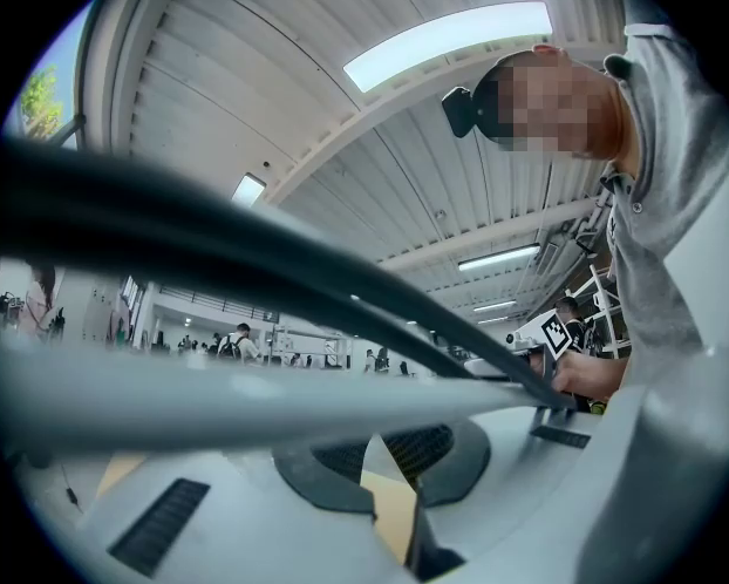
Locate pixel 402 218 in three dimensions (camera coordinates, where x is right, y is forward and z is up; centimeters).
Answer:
(46.9, 207.5, 91.3)

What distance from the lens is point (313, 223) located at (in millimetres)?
2143

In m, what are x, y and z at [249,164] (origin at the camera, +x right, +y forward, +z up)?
(-1.114, 1.311, 1.212)

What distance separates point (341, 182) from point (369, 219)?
0.621 m

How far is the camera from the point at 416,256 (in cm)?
263.7

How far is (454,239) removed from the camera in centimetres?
230.2

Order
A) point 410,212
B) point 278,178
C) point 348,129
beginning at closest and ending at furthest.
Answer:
point 348,129
point 278,178
point 410,212

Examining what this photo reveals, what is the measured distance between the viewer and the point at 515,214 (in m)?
1.771

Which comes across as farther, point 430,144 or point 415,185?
point 415,185

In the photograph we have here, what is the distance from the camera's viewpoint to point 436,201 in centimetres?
178.2

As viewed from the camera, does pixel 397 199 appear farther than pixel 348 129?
Yes

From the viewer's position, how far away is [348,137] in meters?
1.042

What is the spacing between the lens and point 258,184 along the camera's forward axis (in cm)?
118.8

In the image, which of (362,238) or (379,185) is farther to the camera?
(362,238)

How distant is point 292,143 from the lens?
119.3cm

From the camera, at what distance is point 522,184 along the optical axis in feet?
4.476

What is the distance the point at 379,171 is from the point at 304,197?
850mm

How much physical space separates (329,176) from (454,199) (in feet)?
4.497

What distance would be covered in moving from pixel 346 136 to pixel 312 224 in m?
1.277

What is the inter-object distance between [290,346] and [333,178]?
3.094m

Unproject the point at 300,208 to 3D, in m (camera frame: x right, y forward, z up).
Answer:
(-0.751, 1.900, 0.978)

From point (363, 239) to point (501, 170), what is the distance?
1882mm

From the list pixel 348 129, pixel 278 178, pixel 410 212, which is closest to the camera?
pixel 348 129
